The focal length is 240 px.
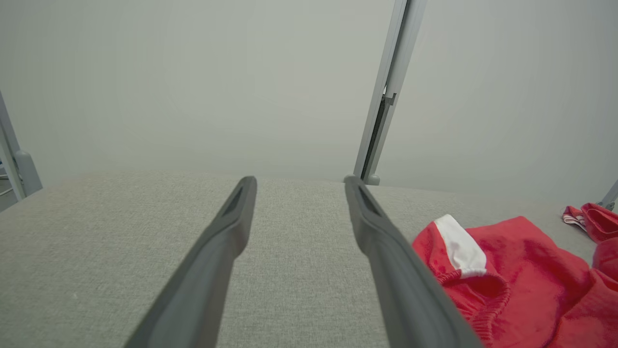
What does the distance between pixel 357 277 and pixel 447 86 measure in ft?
2.253

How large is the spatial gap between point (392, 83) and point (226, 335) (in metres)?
0.721

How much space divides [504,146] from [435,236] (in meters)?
0.781

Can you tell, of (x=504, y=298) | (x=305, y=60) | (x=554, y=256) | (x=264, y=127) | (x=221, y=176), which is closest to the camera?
(x=504, y=298)

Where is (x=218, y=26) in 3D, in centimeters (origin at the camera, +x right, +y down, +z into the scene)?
(-22.8, -39.7, 58.1)

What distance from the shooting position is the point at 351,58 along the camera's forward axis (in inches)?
24.85

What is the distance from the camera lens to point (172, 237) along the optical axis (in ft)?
0.870

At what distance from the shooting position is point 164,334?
0.162 feet

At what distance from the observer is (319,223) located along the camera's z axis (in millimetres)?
321

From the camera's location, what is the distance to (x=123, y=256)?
0.232m

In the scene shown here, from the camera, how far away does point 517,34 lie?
0.613 metres

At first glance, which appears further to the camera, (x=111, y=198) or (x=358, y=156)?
(x=358, y=156)

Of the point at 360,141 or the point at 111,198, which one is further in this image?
the point at 360,141

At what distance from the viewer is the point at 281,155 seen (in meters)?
0.766

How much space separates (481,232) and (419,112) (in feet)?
1.868

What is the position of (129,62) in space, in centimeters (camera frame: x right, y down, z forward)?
(-48.3, -32.4, 60.8)

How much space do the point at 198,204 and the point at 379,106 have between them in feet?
2.002

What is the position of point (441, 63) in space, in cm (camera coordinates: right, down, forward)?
(37.6, -34.0, 65.0)

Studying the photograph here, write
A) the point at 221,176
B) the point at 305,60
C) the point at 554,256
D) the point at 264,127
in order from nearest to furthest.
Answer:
the point at 554,256
the point at 221,176
the point at 305,60
the point at 264,127

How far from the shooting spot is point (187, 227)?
0.926 feet

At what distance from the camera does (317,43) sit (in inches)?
23.98

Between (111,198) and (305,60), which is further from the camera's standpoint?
(305,60)

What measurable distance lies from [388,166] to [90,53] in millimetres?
939
